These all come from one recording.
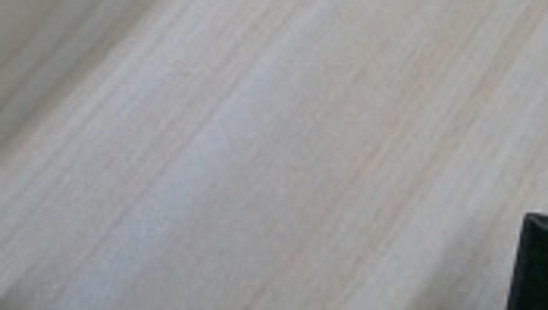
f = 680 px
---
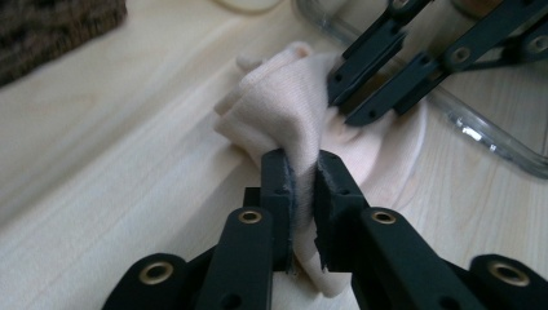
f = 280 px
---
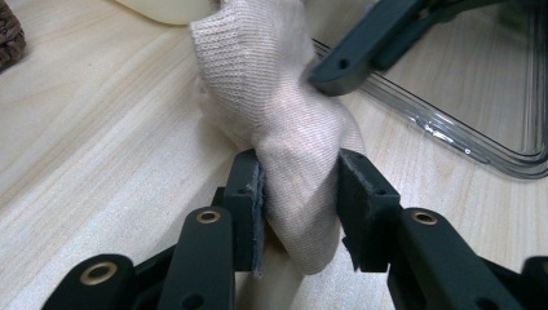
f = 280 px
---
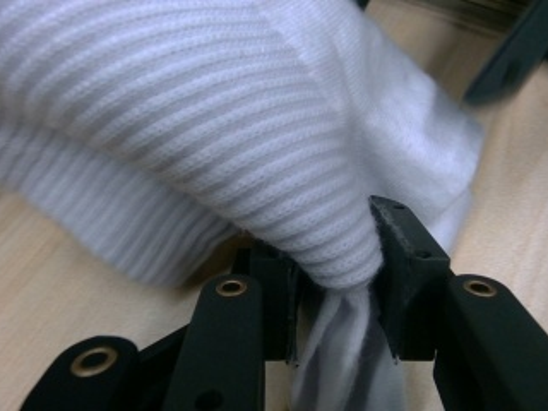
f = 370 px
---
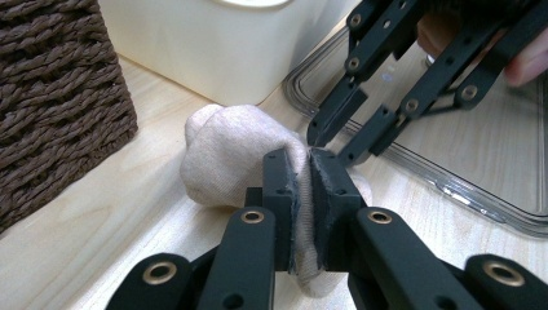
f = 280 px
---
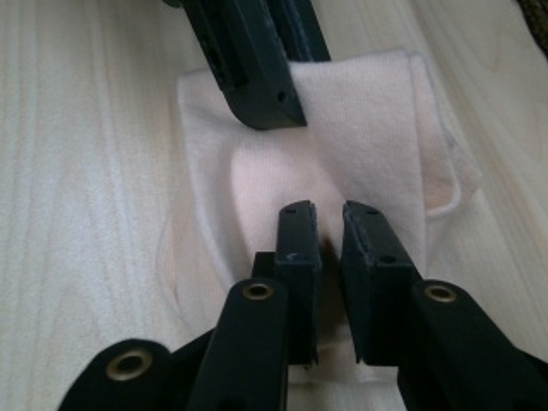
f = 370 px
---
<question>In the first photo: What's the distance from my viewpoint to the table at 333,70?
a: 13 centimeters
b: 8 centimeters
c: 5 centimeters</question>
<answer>a</answer>
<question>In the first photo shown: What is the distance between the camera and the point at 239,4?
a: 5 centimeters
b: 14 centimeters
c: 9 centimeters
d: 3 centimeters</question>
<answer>b</answer>
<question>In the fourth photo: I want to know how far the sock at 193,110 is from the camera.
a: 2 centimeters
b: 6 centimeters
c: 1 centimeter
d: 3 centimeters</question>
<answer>b</answer>
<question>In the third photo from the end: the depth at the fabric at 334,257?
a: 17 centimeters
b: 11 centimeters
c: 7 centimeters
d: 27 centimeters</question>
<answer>c</answer>
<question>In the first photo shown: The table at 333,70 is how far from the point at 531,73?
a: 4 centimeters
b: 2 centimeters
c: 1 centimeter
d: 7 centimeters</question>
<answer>a</answer>
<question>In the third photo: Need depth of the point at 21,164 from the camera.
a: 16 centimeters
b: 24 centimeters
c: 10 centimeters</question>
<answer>c</answer>
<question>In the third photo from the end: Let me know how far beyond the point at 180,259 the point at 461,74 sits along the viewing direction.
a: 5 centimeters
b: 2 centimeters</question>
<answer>a</answer>
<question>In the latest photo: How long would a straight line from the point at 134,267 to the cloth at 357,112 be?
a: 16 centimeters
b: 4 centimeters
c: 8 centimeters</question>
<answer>c</answer>
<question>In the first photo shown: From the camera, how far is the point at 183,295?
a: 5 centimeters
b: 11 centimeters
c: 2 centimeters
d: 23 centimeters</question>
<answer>b</answer>
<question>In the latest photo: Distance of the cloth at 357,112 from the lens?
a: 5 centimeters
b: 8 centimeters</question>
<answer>b</answer>
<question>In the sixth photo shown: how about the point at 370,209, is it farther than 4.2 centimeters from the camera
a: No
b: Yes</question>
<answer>b</answer>
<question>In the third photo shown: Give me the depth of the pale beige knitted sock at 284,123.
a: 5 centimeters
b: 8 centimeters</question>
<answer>b</answer>
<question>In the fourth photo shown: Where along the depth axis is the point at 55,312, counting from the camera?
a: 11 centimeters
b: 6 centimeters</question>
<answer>a</answer>
